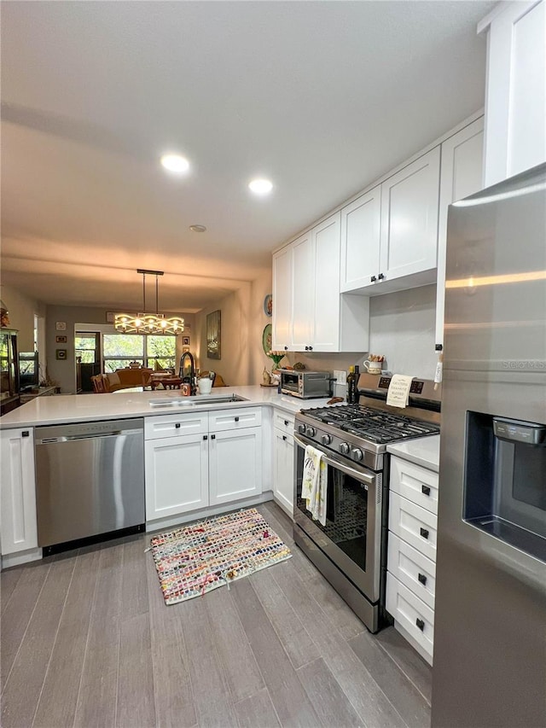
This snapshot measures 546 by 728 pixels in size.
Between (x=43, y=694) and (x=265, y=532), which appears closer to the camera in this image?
(x=43, y=694)

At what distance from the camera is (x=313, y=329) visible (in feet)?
8.90

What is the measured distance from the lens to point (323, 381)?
286 cm

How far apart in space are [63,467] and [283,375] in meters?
1.93

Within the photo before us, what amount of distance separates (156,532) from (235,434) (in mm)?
925

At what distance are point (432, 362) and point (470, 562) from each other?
4.41ft

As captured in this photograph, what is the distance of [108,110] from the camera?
4.63 feet

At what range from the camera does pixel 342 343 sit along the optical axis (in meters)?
2.44

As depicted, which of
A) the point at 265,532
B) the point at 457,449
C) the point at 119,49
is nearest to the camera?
the point at 457,449

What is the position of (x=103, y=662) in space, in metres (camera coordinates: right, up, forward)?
(-0.75, -1.33, 1.37)

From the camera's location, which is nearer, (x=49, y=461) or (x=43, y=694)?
(x=43, y=694)

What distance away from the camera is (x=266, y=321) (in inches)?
170

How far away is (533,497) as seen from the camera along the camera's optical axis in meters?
0.81

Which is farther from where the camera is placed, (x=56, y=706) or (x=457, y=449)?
(x=56, y=706)

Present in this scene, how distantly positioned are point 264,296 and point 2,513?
11.4ft

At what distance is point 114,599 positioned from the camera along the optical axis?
5.62 ft

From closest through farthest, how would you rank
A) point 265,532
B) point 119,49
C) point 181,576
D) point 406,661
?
1. point 119,49
2. point 406,661
3. point 181,576
4. point 265,532

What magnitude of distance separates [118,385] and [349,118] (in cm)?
644

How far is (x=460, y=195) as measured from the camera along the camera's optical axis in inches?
58.4

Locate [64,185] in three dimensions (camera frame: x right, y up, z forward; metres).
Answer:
(-1.40, 1.20, 2.06)

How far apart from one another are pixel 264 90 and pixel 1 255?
387cm

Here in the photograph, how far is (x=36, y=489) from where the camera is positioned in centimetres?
198

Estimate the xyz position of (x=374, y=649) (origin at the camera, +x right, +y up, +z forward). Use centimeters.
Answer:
(47, -133, 143)
